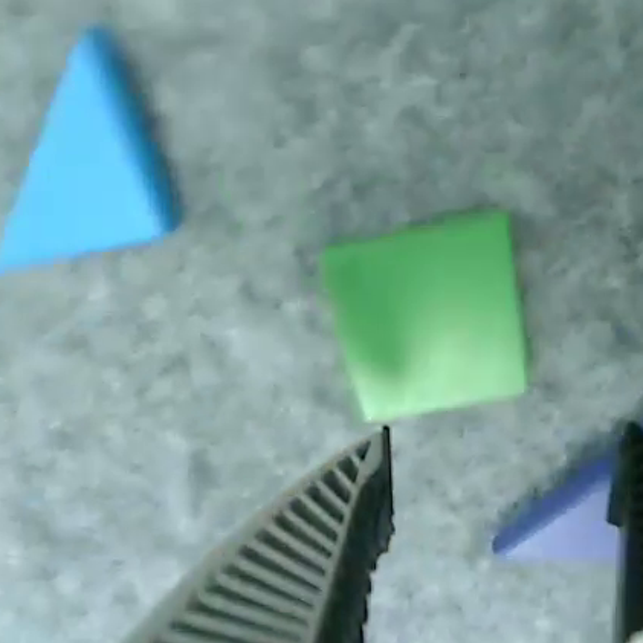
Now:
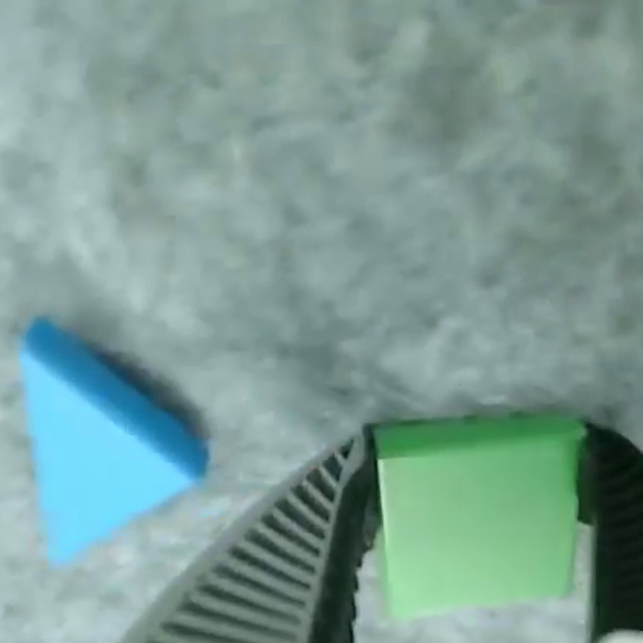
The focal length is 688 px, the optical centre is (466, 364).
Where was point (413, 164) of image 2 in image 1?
out of view
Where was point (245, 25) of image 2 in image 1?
out of view
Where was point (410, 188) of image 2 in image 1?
out of view
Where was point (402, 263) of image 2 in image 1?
out of view
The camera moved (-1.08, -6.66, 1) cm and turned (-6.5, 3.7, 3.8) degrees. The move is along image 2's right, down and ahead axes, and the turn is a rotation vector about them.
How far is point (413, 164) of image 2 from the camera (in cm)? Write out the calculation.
In image 1: out of view, so can't triangulate
Estimated depth ≈ 9.4 cm
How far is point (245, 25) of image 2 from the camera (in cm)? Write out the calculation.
In image 1: out of view, so can't triangulate
Estimated depth ≈ 8.5 cm
